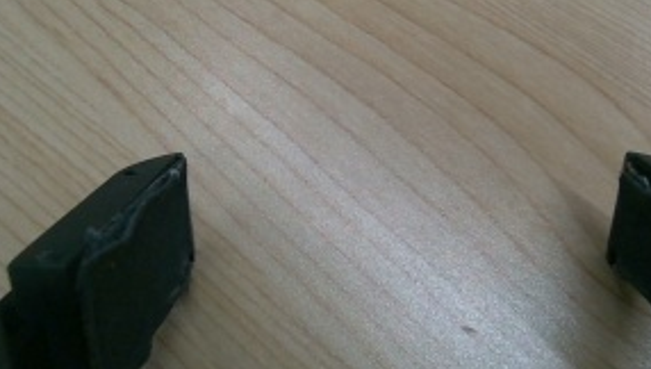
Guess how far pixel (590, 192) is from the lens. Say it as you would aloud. eleven centimetres
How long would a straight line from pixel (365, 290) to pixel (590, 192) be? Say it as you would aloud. five centimetres
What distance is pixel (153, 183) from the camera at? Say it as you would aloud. eight centimetres
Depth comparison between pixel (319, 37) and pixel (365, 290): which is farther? pixel (319, 37)
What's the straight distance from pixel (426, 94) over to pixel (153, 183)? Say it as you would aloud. seven centimetres
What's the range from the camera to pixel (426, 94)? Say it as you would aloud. twelve centimetres
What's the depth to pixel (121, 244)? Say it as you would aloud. seven centimetres
